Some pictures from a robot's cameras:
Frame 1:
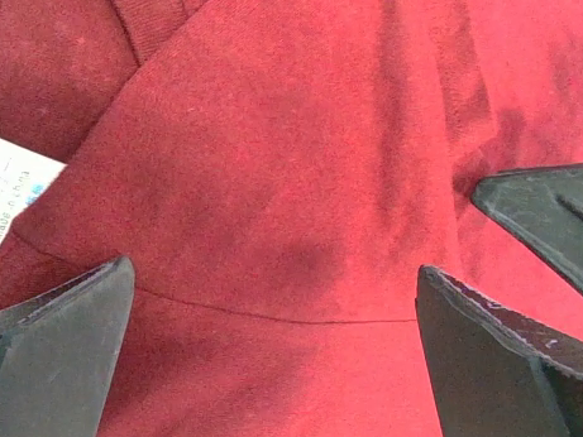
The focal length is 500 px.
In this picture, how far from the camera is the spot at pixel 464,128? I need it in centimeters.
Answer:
24.1 cm
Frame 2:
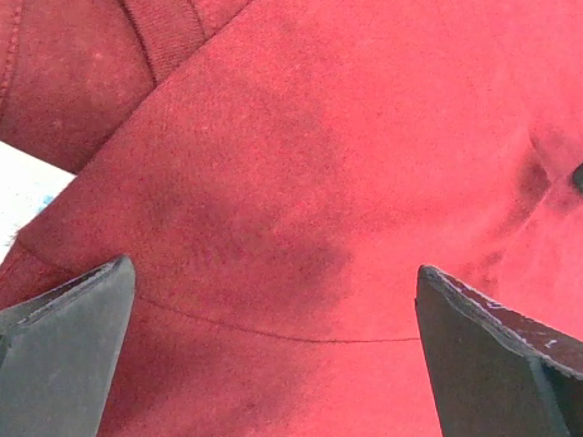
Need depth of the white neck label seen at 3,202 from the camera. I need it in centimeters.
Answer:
13.0 cm
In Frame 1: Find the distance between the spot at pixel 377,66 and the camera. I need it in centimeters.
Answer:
19.7 cm
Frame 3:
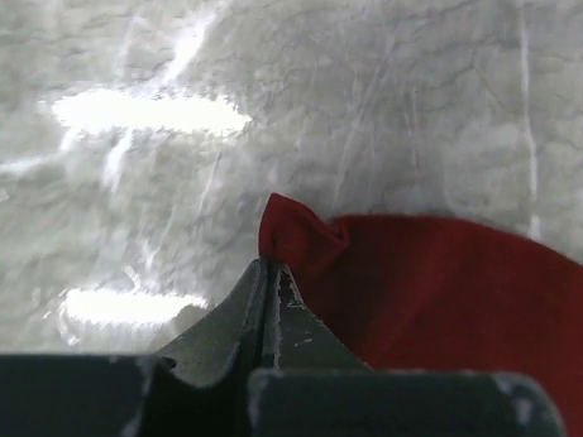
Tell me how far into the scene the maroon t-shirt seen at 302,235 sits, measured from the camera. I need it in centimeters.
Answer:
16.4 cm
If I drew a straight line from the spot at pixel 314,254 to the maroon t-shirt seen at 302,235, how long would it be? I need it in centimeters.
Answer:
0.8 cm
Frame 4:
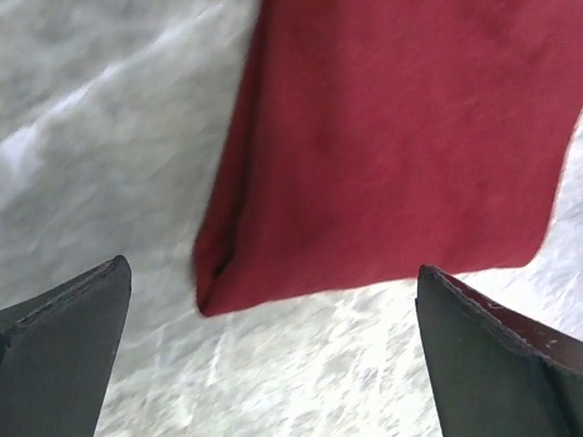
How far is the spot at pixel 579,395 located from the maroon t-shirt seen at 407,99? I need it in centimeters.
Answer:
16.4 cm
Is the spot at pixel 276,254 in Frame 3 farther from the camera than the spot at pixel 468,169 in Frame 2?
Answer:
No
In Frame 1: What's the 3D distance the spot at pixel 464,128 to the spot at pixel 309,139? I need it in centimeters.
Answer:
9.6 cm
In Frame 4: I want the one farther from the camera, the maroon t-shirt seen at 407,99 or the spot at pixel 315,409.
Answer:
The spot at pixel 315,409
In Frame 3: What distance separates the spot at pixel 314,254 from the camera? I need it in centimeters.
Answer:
16.5 cm
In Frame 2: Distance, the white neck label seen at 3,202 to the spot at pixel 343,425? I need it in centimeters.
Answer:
18.3 cm
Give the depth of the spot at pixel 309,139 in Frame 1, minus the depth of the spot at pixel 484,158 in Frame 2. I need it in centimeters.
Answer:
-6.1 cm
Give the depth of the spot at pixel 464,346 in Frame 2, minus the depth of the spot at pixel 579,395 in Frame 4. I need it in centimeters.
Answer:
4.2 cm
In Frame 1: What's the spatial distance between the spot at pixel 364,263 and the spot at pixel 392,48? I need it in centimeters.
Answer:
9.3 cm
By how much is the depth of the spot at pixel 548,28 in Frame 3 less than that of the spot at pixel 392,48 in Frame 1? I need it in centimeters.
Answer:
4.7 cm
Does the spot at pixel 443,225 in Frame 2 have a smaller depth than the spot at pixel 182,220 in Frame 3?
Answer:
No
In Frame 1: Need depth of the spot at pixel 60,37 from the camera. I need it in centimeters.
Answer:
12.9 cm
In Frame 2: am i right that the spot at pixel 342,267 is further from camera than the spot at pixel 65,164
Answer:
Yes
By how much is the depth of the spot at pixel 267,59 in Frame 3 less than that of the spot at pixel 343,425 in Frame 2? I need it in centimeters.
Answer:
8.8 cm
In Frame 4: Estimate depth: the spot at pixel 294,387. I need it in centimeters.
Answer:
26.3 cm
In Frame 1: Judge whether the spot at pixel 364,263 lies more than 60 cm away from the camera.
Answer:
No
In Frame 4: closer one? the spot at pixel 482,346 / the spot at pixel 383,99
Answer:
The spot at pixel 482,346
